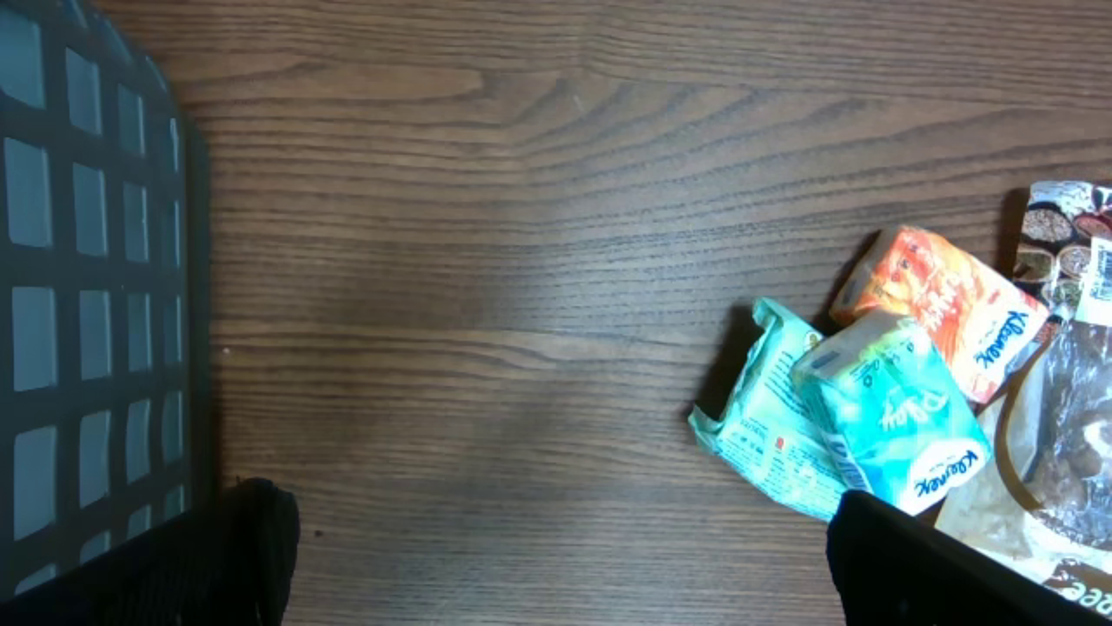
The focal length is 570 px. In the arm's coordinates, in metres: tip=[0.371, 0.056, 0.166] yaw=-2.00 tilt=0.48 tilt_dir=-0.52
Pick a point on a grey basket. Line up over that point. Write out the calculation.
Grey basket: pixel (106, 449)
Where the gripper would land: (538, 392)
Error right in the image ≈ -0.131 m
Error up in the image ≈ -0.007 m
Image right, in the arm's axes = (cos(yaw), sin(yaw)) = (cos(-2.00), sin(-2.00)) = (-0.416, -0.909)
Image up, in the arm's axes = (-sin(yaw), cos(yaw)) = (0.909, -0.416)
Move = error right × image right + error up × image up = -0.131 × (-0.416, -0.909) + (-0.007) × (0.909, -0.416) = (0.048, 0.122) m
Target = tip + move = (0.371, 0.056) + (0.048, 0.122) = (0.419, 0.178) m
Distance to move = √(0.048² + 0.122²) = 0.131 m
Lined up to begin with (within 0.02 m)? 0.131 ≥ 0.02, so no
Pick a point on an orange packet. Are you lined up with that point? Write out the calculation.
Orange packet: pixel (921, 279)
Where the gripper would land: (538, 392)
Error right in the image ≈ 0.170 m
Error up in the image ≈ 0.054 m
Image right, in the arm's axes = (cos(yaw), sin(yaw)) = (cos(-2.00), sin(-2.00)) = (-0.416, -0.909)
Image up, in the arm's axes = (-sin(yaw), cos(yaw)) = (0.909, -0.416)
Move = error right × image right + error up × image up = 0.170 × (-0.416, -0.909) + 0.054 × (0.909, -0.416) = (-0.022, -0.177) m
Target = tip + move = (0.371, 0.056) + (-0.022, -0.177) = (0.349, -0.121) m
Distance to move = √((-0.022)² + (-0.177)²) = 0.178 m
Lined up (within 0.02 m)? 0.178 ≥ 0.02, so no
